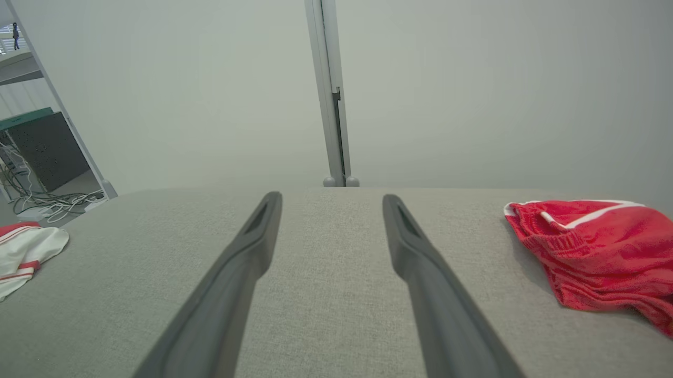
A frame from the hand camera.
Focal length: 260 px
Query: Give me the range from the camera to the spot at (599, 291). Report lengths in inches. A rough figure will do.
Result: Depth: 8 inches.
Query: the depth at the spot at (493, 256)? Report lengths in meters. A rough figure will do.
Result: Close to 0.27 meters.
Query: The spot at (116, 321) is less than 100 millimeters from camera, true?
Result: no
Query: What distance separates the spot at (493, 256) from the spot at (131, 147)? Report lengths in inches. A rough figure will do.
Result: approx 44 inches
